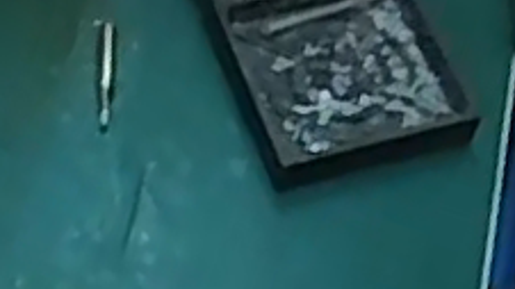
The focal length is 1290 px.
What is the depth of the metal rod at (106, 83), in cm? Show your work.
Endpoints: (107, 21), (105, 131)
Actual size: about 3.9 cm
Apparent size = sqrt((107 - 105)^2 + (131 - 21)^2) = 110 px
Depth = focal length * actual size / apparent size = 1290 * 3.9 / 110 = 45.7 cm
